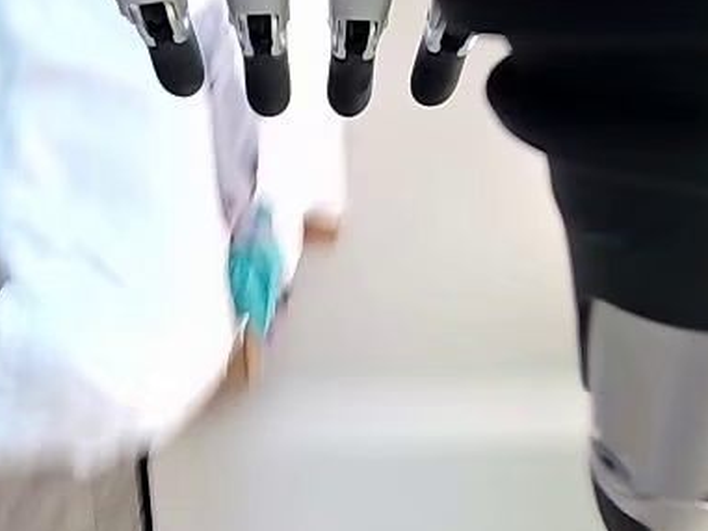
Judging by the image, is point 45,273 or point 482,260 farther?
point 482,260

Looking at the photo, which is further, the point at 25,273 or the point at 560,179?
the point at 25,273

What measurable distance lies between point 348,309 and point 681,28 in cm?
188.0

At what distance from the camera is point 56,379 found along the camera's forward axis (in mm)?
716

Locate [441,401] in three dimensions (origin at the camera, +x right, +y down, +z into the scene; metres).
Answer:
(0.286, 0.442, 1.917)

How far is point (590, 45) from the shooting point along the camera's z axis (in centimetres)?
6.4

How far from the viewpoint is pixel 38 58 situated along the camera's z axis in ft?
2.218

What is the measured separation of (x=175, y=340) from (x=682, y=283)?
738 millimetres

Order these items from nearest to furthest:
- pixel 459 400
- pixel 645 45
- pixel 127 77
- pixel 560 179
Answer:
pixel 645 45, pixel 560 179, pixel 127 77, pixel 459 400

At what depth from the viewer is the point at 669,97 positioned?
2.50 inches

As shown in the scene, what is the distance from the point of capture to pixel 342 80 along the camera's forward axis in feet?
0.601

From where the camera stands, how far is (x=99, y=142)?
70.5 centimetres

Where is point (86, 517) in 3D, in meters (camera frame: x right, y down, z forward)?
(-0.664, 0.623, 1.482)

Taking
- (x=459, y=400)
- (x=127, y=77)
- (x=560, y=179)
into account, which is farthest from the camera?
(x=459, y=400)

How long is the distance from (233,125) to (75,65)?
202 millimetres

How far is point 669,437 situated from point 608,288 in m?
0.031

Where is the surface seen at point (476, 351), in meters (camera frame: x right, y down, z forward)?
(0.404, 0.281, 1.922)

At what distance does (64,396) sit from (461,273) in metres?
1.408

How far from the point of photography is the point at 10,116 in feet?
2.267

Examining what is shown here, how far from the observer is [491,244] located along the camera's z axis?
6.309 ft

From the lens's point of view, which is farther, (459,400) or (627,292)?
(459,400)

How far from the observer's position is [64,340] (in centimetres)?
71.9

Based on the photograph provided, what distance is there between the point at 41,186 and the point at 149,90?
17.7 centimetres
